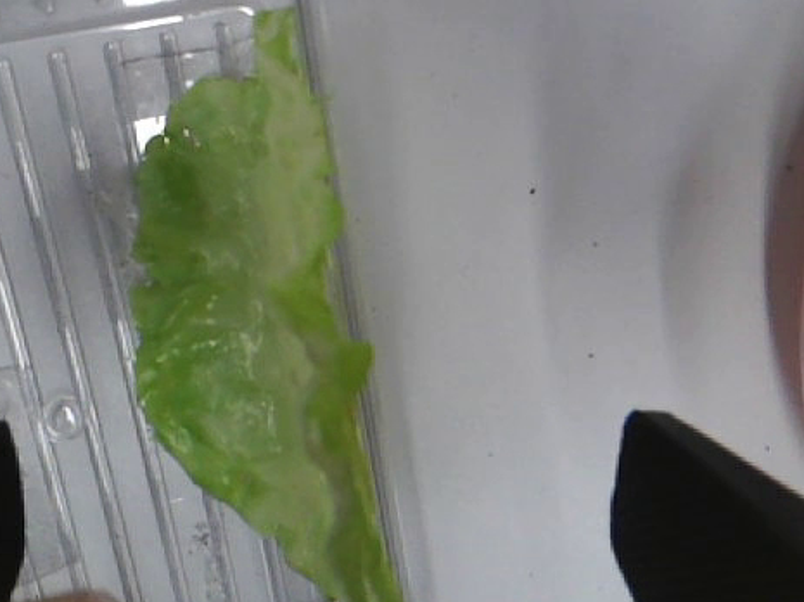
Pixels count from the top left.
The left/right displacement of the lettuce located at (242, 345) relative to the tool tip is 1.4 centimeters to the left.
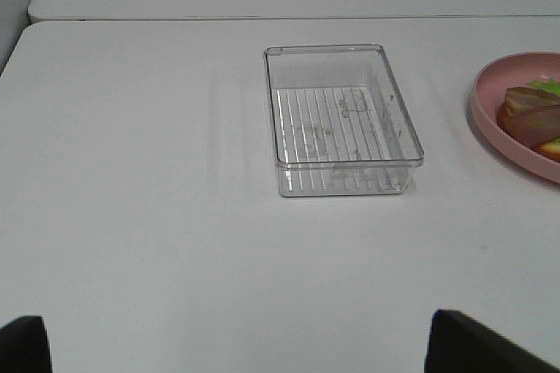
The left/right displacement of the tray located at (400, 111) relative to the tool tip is 16.6 centimeters to the right.
